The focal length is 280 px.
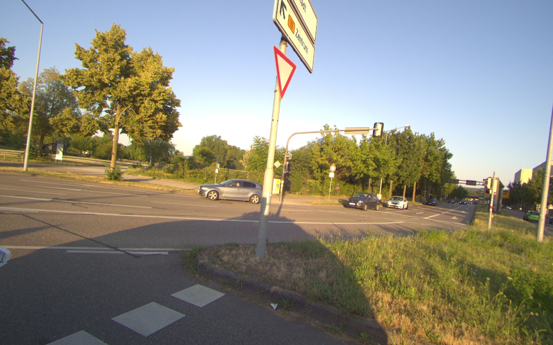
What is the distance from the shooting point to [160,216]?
8832 mm

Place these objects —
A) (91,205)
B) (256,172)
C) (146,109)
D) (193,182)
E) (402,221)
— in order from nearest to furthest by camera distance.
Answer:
(91,205)
(402,221)
(146,109)
(193,182)
(256,172)

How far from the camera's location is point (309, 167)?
3757cm

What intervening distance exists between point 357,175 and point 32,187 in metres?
32.1

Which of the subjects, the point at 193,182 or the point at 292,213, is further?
the point at 193,182

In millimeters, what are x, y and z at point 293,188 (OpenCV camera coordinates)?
(1845, 960, 32899)

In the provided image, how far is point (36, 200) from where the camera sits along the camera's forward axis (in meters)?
8.95

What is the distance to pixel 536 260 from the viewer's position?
6.65 m

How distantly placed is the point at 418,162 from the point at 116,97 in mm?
45853

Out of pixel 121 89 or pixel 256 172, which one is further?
pixel 256 172

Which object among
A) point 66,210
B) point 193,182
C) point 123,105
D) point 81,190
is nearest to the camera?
point 66,210

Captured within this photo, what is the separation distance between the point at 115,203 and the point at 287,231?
660cm

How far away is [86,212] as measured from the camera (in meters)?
8.03

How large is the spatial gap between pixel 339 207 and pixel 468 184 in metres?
66.6

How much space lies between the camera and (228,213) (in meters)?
11.9

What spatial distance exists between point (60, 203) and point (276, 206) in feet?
37.9

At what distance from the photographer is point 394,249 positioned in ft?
22.1

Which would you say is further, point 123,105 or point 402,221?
point 123,105

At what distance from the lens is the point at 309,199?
28113mm

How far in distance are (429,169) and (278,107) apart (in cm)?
5704

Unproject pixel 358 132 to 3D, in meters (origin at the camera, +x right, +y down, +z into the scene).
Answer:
(5.52, -3.14, 19.43)

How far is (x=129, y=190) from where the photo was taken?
17.3 metres

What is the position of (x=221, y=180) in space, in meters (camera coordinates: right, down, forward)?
(-6.05, -0.01, 30.82)
